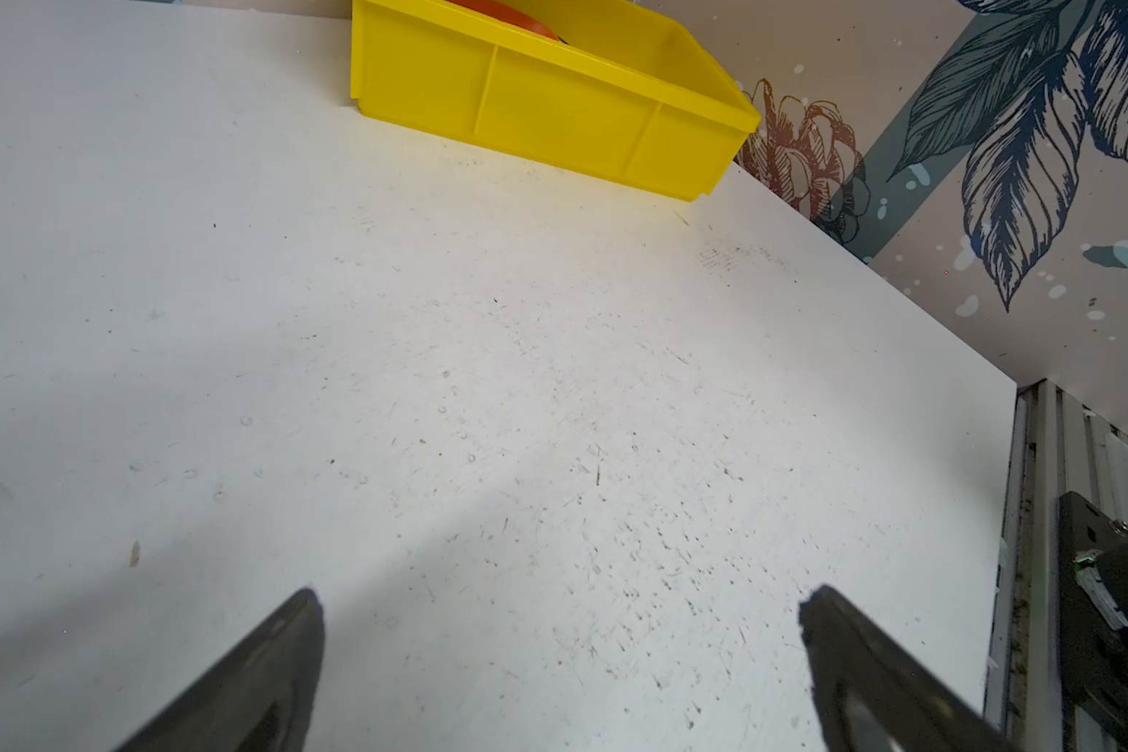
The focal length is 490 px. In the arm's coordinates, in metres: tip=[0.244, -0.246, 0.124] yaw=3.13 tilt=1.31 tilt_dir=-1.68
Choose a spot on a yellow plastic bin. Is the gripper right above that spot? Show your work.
Yellow plastic bin: pixel (546, 101)
Going straight down, the gripper lands at: (447, 734)
Error right in the image ≈ 0.004 m
Error up in the image ≈ 0.390 m
Image right, in the arm's axes = (cos(yaw), sin(yaw)) = (cos(3.13), sin(3.13)) = (-1.000, 0.012)
Image up, in the arm's axes = (-sin(yaw), cos(yaw)) = (-0.012, -1.000)
Move = error right * image right + error up * image up = 0.004 * (-1.000, 0.012) + 0.390 * (-0.012, -1.000) = (-0.009, -0.390) m
Goal = tip + move = (0.244, -0.246) + (-0.009, -0.390) = (0.235, -0.636) m
Distance to move = sqrt((-0.009)^2 + (-0.390)^2) = 0.390 m
Lined up (within 0.02 m)? 0.390 >= 0.02, so no
